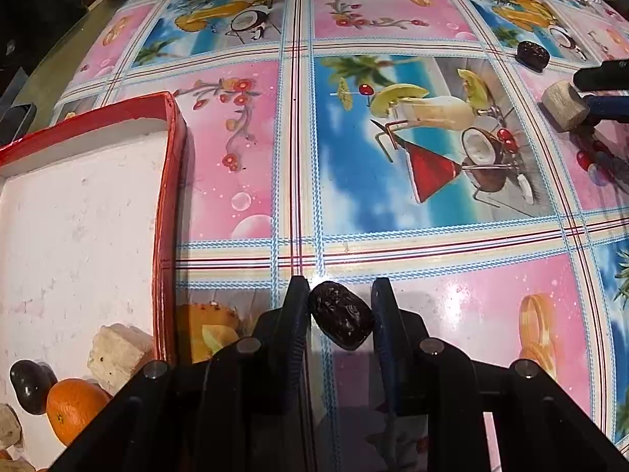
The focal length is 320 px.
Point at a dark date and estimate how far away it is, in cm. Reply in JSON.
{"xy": [339, 311], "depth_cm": 11.2}
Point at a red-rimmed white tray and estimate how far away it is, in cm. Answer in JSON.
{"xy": [68, 237], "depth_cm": 13.0}
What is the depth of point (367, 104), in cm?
17.3
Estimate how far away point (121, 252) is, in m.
0.13
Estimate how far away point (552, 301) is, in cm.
12.4
